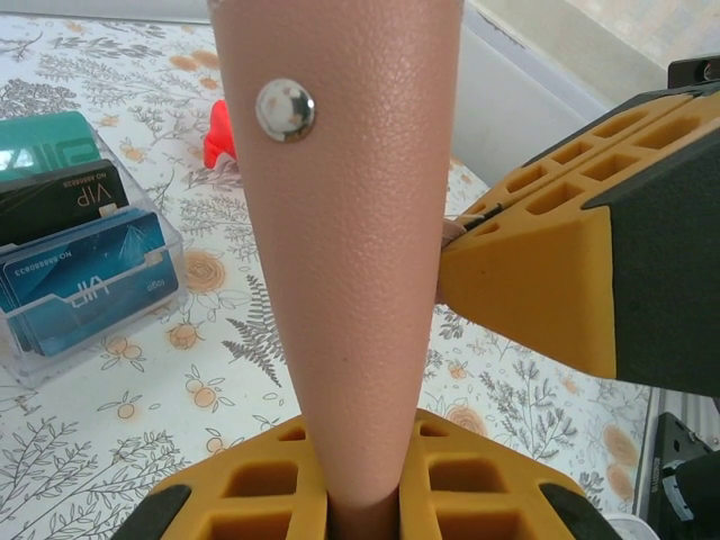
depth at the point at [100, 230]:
250mm
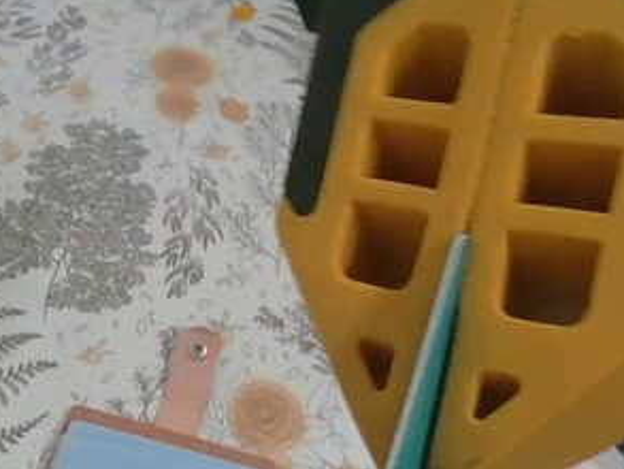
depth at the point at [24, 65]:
565mm
